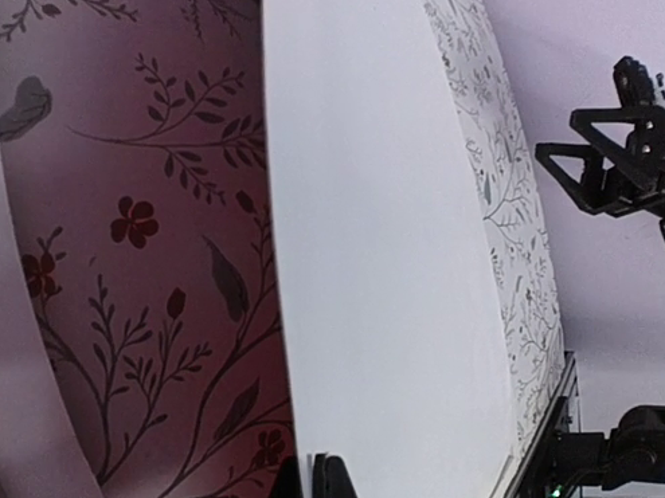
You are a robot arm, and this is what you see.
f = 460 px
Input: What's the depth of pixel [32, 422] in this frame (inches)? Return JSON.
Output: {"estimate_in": 3.7}
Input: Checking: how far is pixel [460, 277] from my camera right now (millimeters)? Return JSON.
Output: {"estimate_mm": 304}
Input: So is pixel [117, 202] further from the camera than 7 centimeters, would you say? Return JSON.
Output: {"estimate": true}
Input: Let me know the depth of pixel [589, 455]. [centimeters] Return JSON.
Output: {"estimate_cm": 40.1}
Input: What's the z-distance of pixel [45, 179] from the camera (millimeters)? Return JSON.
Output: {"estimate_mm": 111}
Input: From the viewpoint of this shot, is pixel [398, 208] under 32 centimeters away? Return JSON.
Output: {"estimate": true}
